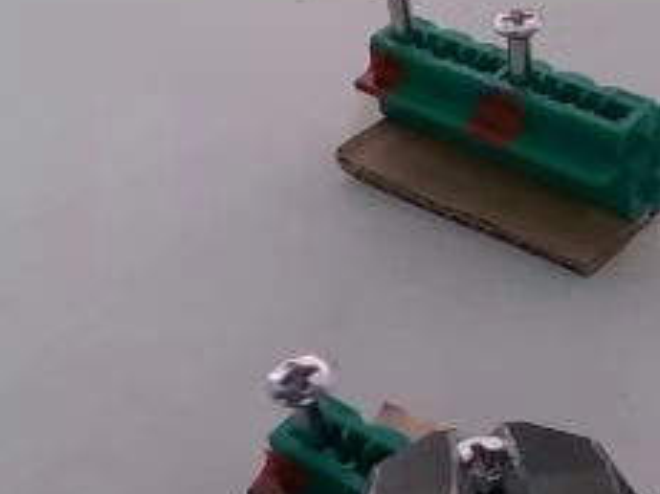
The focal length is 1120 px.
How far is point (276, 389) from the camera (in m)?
0.115
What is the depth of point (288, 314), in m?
0.149
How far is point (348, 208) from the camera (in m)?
0.164
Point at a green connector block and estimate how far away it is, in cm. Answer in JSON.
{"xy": [569, 130], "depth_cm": 15.0}
